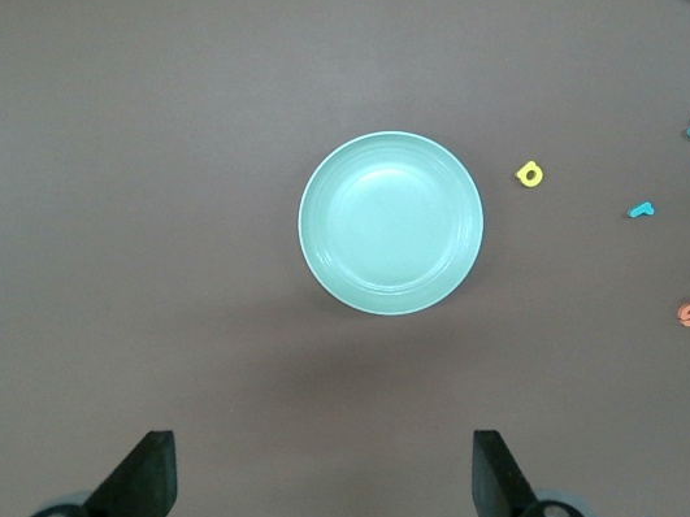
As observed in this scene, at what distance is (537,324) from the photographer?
0.58 meters

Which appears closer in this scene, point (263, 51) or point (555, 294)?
point (263, 51)

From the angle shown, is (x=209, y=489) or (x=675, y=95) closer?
(x=675, y=95)

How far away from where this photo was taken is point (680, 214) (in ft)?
1.83

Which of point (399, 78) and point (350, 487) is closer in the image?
point (399, 78)

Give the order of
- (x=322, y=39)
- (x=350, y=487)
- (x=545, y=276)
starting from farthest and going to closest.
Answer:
(x=350, y=487)
(x=545, y=276)
(x=322, y=39)

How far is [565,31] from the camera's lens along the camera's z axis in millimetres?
528

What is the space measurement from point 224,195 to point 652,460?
0.60 m

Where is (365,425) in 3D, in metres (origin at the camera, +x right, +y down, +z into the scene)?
(0.025, 0.198, 0.600)

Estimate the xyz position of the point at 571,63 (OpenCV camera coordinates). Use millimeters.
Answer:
(245, -212, 533)

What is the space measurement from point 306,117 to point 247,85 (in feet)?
0.23

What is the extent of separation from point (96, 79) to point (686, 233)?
67.7 centimetres

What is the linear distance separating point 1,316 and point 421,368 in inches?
19.15

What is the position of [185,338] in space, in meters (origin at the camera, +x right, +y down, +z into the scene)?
(-0.184, 0.092, 0.585)

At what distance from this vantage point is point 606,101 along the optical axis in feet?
1.77

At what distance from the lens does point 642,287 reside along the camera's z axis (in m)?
0.57

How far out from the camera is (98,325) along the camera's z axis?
583 mm

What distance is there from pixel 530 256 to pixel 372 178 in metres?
0.20

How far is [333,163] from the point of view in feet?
1.75

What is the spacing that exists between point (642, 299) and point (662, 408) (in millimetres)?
140

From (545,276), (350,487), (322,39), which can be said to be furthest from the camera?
(350,487)

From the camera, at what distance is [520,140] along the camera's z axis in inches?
21.52

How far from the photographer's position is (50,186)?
559mm
